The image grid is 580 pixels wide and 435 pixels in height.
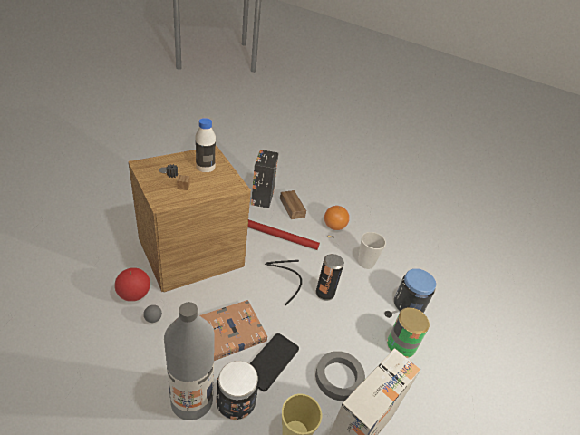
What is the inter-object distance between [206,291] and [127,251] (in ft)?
0.871

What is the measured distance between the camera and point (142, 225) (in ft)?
3.711

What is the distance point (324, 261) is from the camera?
110.0cm

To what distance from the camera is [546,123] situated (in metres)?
2.245

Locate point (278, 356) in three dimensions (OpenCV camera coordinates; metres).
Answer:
(-0.027, 0.326, 1.017)

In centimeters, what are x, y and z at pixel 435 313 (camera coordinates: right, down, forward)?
(39.8, 26.2, 118.8)

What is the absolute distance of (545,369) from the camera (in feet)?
3.587

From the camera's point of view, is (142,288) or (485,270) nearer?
(142,288)

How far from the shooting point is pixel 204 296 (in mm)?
1132

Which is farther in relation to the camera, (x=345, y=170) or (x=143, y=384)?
(x=345, y=170)

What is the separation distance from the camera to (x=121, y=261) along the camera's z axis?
118.8cm

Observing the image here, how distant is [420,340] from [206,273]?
56.7 centimetres

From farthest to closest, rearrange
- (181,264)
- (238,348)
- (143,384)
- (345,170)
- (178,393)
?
(345,170) → (181,264) → (238,348) → (143,384) → (178,393)

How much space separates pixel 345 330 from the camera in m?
1.108

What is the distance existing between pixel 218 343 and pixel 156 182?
407 millimetres

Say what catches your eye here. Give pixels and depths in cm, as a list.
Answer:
- block (293, 205): 141.8 cm
- phone (273, 360): 100.8 cm

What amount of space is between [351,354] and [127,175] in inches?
37.65

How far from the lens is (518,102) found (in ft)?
7.915
